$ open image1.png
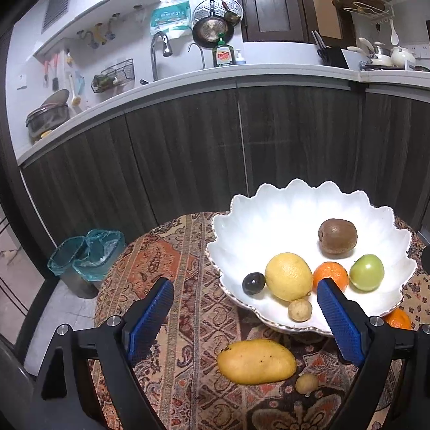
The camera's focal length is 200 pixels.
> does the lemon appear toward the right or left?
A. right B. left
A.
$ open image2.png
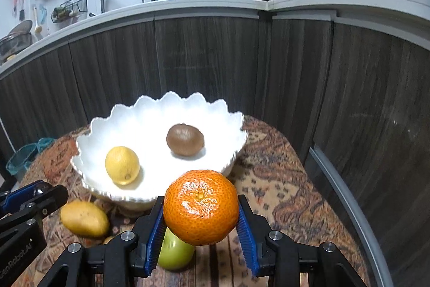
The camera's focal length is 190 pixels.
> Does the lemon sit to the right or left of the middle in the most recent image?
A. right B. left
B.
